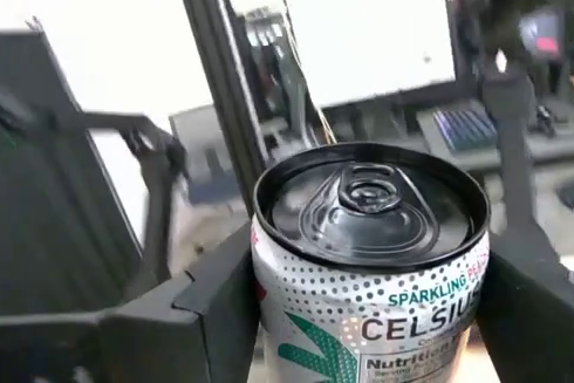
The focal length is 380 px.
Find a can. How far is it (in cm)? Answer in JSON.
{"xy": [371, 214], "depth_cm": 8.5}
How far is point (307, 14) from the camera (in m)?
3.048
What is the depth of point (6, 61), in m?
1.750
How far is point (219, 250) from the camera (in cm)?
8.4
